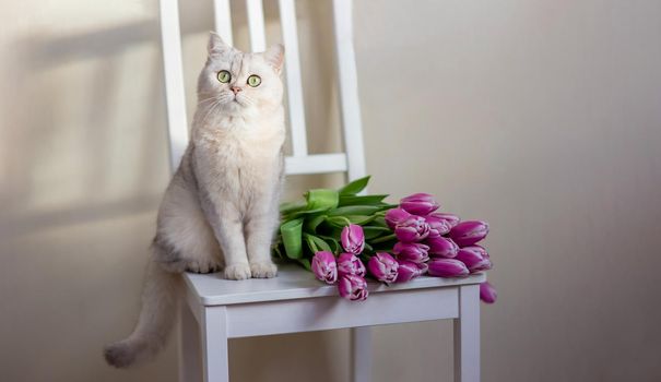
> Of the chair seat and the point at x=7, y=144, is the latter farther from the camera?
Yes.
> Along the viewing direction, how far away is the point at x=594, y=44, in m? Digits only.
2.12
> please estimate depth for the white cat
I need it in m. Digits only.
1.65
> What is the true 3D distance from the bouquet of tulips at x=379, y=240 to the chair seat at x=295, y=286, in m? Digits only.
0.15
